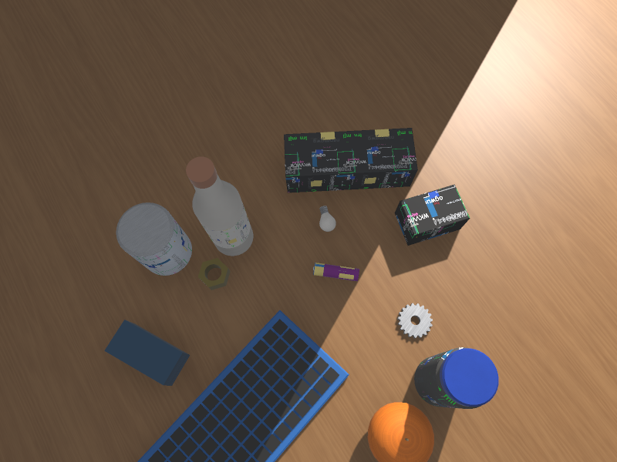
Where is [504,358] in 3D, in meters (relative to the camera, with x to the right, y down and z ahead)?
(0.271, 0.177, 0.675)

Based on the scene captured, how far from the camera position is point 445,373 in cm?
52.8

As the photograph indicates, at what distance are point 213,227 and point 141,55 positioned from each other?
0.420 m

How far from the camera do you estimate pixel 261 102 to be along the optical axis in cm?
81.1

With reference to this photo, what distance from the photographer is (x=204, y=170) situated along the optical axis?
51.6cm

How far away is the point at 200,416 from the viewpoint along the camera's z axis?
638 mm

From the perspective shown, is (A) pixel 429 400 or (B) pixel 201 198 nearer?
(B) pixel 201 198

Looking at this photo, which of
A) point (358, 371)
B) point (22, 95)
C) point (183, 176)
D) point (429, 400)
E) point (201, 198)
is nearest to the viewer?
point (201, 198)

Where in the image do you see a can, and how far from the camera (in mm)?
[154,239], 619 mm

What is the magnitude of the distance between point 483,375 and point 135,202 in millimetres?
549

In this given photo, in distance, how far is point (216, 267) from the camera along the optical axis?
28.31 inches

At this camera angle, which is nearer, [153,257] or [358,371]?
[153,257]

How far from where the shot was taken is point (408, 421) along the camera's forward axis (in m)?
0.583

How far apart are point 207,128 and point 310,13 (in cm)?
28.8

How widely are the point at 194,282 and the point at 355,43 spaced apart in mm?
492

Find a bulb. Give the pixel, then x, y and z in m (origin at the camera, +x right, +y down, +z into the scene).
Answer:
(326, 219), at (0.027, -0.016, 0.717)

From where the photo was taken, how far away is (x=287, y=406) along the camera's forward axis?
641 millimetres

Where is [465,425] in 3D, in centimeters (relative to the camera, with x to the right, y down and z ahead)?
(20.9, 25.9, 64.8)

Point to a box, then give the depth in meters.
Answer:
(431, 215), 0.691 meters

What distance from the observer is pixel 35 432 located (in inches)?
25.56
